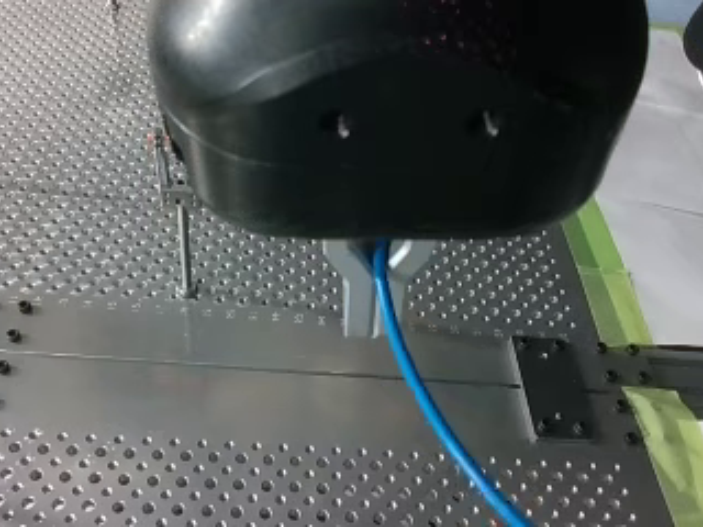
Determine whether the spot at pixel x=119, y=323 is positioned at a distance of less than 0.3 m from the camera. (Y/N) N
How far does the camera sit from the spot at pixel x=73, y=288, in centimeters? 57.0 cm
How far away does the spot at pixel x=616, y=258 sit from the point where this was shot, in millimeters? 710 mm
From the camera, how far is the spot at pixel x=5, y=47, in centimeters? 79.7 cm
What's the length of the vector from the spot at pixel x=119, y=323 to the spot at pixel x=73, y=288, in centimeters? 5.7 cm
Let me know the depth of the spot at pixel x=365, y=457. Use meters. 0.501 m
